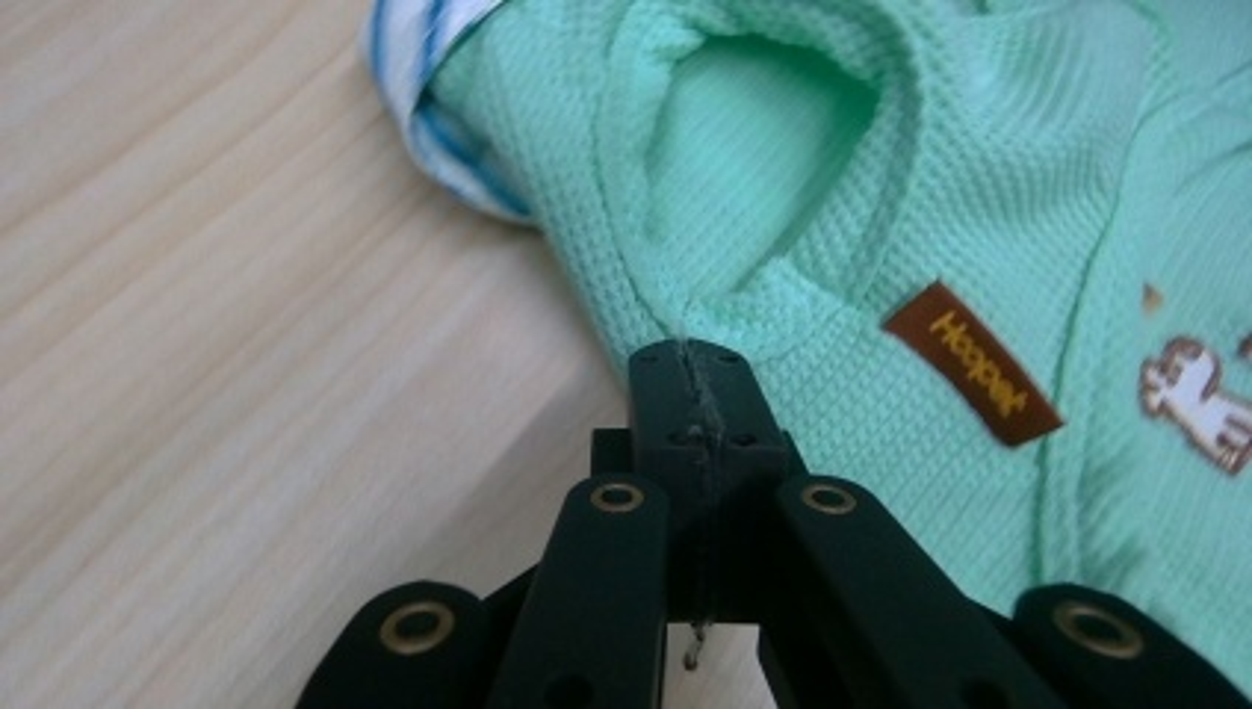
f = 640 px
Operator: What's the distance to the blue-striped white fabric from the camera position? No need to be exact.
Robot: 5 in
Operator: What's the depth of the small brown label in this frame? No need to be exact.
Robot: 4 in
